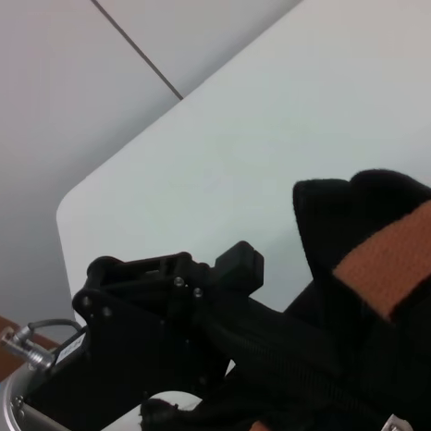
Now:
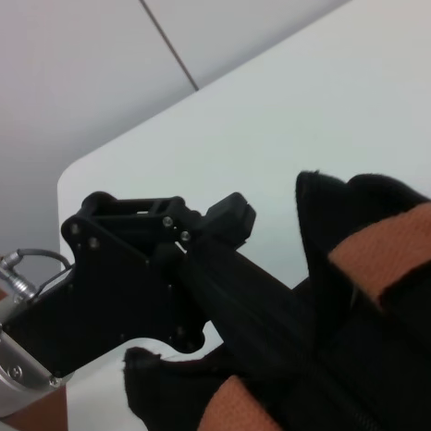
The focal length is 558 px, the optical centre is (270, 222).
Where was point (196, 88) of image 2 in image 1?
[180, 97]
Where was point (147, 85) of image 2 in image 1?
[129, 102]
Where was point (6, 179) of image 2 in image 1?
[4, 219]
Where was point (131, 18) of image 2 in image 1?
[101, 37]
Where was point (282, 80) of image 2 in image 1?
[265, 78]
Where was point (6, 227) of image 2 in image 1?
[12, 265]
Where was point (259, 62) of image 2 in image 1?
[239, 61]
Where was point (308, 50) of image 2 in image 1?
[287, 42]
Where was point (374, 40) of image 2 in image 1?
[353, 21]
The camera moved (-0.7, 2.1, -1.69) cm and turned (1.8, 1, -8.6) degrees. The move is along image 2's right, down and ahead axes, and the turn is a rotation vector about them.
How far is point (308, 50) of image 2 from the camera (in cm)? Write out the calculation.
Match in image 1: (287, 42)
Lens distortion: small
Without the rotation = (287, 42) rotated by (-1.8, -1, 8.6) degrees = (302, 65)
Shift in y = 65 - 50 = 15 px
Pixels from centre = 65 - 222 = -157 px
Depth = (focal length · move down - pixels from centre · move ahead) / shift = (558 · 2.1 - (-157) · (-1.69)) / 15 = (1171.8 - 265.33) / 15 = 906.47 / 15 = 60.4 cm
